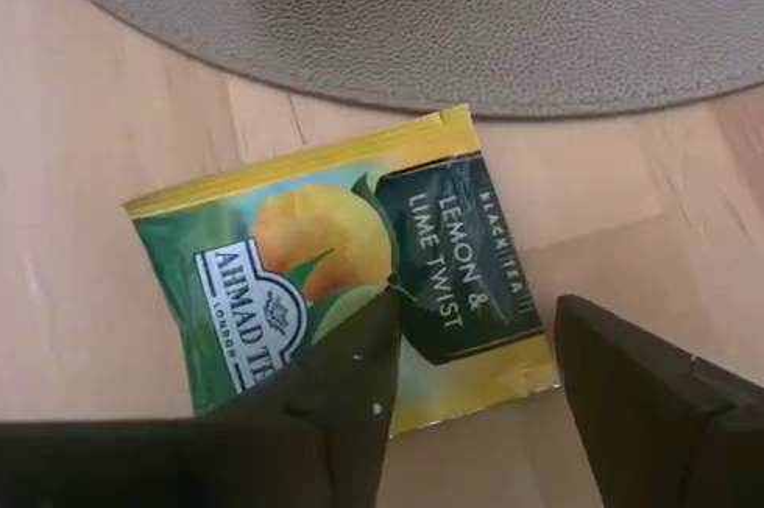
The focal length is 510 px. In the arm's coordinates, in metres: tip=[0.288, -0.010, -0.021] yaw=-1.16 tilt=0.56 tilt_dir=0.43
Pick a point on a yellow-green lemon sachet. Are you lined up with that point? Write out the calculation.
Yellow-green lemon sachet: at (354, 290)
Going straight down, the gripper lands at: (484, 315)
Offset right in the picture ≈ -0.027 m
Offset up in the picture ≈ 0.004 m
Picture right, in the arm's axes = (cos(yaw), sin(yaw)) = (cos(-1.16), sin(-1.16)) = (0.399, -0.917)
Picture up, in the arm's axes = (-sin(yaw), cos(yaw)) = (0.917, 0.399)
Move = offset right × picture right + offset up × picture up = -0.027 × (0.399, -0.917) + 0.004 × (0.917, 0.399) = (-0.007, 0.026) m
New position = tip + move = (0.288, -0.010) + (-0.007, 0.026) = (0.281, 0.016) m
Distance to move = √((-0.007)² + 0.026²) = 0.027 m
Lined up (within 0.02 m)? 0.027 ≥ 0.02, so no
